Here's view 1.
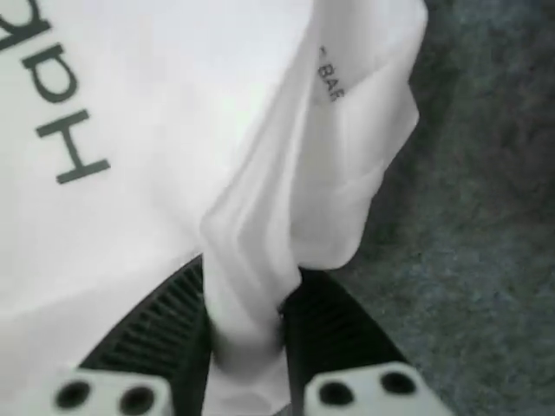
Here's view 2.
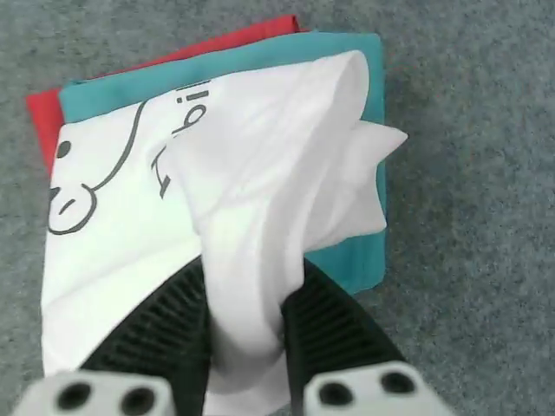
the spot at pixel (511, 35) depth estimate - 26 cm
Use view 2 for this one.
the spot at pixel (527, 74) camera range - 26 cm
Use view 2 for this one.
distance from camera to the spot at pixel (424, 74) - 25 cm
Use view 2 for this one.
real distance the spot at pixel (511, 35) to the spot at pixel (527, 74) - 3 cm
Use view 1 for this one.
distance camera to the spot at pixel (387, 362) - 8 cm
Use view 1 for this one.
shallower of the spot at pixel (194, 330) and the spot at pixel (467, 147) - the spot at pixel (194, 330)
